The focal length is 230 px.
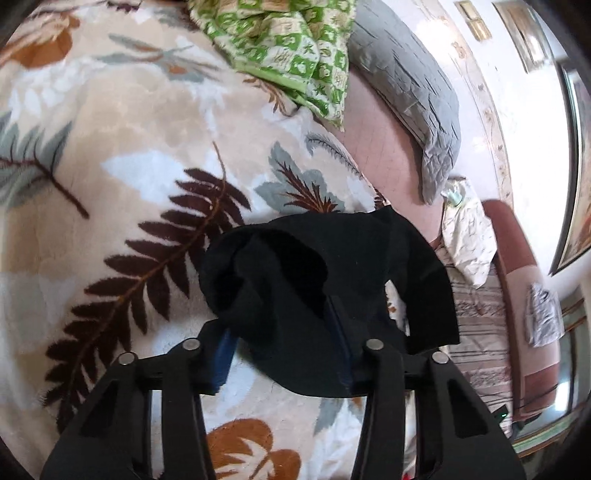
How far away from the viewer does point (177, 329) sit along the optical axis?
4.32 inches

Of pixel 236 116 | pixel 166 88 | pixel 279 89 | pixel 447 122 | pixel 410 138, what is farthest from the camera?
pixel 410 138

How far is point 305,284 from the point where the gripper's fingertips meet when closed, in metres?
0.05

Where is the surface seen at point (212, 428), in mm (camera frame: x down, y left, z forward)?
(109, 42, 95)

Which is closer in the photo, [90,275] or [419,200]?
[90,275]

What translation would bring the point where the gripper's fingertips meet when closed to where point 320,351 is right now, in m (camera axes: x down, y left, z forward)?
(0.052, -0.029, 0.033)

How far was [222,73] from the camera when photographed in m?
0.21

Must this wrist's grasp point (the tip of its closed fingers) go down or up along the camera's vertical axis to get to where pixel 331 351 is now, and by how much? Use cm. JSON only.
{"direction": "down", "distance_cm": 5.6}

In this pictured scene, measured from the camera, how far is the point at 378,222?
0.30 metres

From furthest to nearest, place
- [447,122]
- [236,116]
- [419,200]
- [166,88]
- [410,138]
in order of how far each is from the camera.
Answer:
[419,200], [410,138], [447,122], [236,116], [166,88]

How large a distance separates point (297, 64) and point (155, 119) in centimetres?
27.2

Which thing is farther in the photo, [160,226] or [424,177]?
[424,177]

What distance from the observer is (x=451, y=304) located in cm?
32.6

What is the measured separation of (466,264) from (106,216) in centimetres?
92.6

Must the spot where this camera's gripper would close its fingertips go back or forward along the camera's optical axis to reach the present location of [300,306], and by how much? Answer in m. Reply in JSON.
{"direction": "forward", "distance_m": 0.037}

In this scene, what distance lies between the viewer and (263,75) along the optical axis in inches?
10.54

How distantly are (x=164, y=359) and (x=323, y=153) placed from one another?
0.36m

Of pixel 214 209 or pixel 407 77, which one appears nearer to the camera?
pixel 214 209

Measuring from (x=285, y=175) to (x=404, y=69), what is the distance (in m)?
0.39

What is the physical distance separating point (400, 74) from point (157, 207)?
0.51 meters

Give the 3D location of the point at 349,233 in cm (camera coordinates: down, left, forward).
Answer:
(-0.9, -7.4, 24.8)

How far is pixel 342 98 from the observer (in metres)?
0.37

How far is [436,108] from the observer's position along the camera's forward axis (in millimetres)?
367

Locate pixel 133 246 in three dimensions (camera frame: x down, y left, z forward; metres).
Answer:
(0.002, 0.080, 0.102)

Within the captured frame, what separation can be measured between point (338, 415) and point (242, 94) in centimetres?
35.0

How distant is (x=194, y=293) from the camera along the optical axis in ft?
0.41

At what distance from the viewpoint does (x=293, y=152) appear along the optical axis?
10.72 inches
